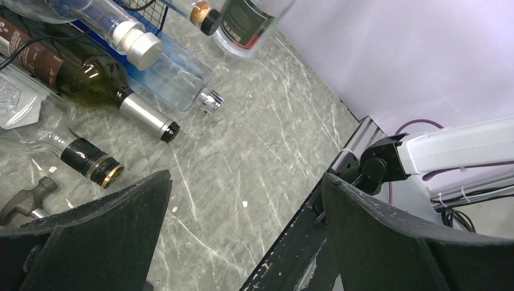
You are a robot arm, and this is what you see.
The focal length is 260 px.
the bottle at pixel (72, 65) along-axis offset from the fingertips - 6.3 inches
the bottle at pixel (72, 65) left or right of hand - left
